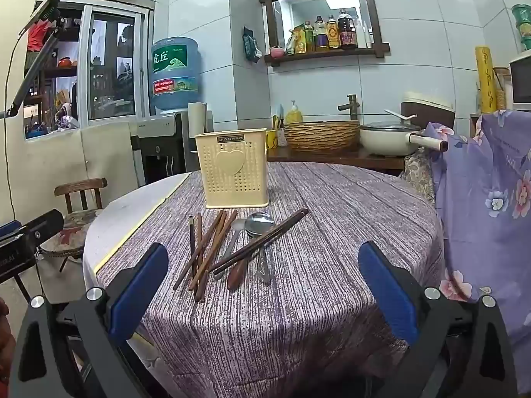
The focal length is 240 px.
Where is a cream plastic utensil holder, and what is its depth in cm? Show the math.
Pixel: (233, 158)
Edges: (201, 171), (266, 167)
Size in pixels = √((266 - 201)² + (171 - 167)²) = 65 px
Physical size ≈ 13.4 cm
Depth = focal length · physical size / size in pixels = 240 · 13.4 / 65 = 49.5 cm
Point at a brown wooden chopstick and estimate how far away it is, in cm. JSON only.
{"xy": [220, 237], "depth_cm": 34.3}
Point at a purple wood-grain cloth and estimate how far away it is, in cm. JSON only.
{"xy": [235, 354], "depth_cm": 18.1}
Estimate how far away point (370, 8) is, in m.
1.03
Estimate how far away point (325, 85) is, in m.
1.32
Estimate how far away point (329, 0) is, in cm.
114.3
